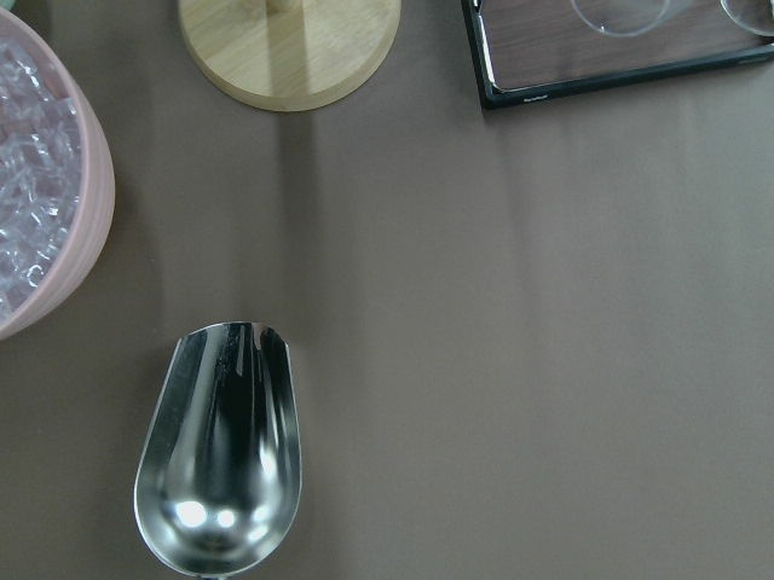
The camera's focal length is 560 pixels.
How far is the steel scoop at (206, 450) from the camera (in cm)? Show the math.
Physical span ≈ 9.3 cm
Opposite edges: (143, 450), (299, 450)
Apparent span = 299 - 143 = 156 px
Depth = focal length · physical span / apparent span = 560 · 9.3 / 156 = 33.4 cm
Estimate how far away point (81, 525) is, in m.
0.368
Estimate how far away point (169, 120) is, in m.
0.388
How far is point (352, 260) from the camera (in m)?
0.380
